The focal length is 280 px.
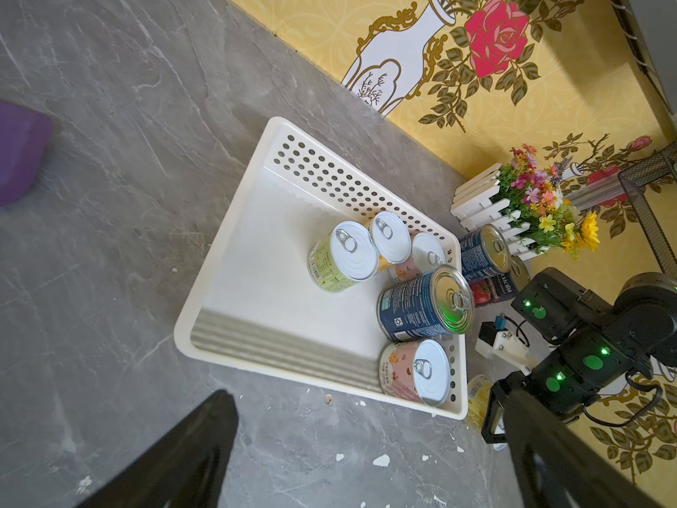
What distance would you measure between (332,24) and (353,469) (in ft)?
2.10

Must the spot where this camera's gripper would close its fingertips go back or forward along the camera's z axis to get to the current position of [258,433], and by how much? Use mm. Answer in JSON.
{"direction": "forward", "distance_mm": 207}

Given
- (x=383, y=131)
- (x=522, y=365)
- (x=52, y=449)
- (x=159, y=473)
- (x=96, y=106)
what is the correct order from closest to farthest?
(x=159, y=473) → (x=52, y=449) → (x=96, y=106) → (x=522, y=365) → (x=383, y=131)

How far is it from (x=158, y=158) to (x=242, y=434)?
289mm

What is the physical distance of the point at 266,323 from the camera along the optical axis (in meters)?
0.34

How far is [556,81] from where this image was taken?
522mm

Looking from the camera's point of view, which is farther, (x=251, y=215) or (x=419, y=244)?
(x=419, y=244)

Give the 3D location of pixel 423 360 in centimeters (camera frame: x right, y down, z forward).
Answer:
(11.1, 12.8, 35.8)

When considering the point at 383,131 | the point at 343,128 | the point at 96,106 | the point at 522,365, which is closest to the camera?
the point at 96,106

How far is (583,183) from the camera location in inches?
28.72

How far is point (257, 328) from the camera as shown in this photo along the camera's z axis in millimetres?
332

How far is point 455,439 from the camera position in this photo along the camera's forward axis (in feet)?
1.42

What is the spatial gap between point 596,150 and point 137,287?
94.3cm

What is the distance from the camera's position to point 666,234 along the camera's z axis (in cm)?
58.6

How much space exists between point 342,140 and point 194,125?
242 mm

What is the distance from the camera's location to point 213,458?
0.09m

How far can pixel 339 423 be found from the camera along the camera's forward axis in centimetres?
34.7

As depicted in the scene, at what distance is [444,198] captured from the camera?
64.6cm

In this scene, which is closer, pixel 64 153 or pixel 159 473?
pixel 159 473

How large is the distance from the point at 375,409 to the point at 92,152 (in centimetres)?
41.7

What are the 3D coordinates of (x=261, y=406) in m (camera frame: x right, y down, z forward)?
(-0.078, 0.149, 0.311)

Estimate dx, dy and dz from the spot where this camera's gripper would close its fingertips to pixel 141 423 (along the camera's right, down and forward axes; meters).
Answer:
(-0.175, 0.086, 0.166)

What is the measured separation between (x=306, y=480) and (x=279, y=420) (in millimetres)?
65

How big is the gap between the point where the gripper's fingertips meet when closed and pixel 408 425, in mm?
358

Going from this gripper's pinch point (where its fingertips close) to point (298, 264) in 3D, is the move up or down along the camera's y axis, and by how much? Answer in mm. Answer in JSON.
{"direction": "up", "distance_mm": 36}

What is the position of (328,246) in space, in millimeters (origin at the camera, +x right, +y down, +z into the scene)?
(-9, -9, 351)

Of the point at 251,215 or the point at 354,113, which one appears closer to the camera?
the point at 251,215
